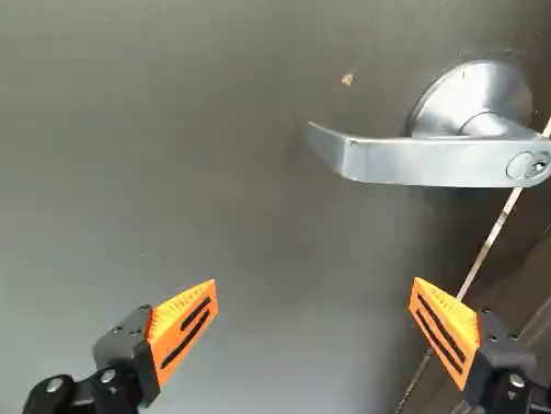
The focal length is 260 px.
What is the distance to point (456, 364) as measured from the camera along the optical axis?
112 millimetres

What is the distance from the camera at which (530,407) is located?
0.08m

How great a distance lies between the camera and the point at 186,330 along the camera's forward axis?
15.1 cm

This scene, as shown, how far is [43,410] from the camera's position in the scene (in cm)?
9.5

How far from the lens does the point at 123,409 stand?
3.68 inches

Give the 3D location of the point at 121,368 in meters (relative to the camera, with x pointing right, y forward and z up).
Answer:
(-0.064, 0.110, -0.067)

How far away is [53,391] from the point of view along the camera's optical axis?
10.2 centimetres

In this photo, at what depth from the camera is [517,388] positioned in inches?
3.26

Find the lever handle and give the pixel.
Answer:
(431, 160)

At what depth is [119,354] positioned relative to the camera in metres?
0.11
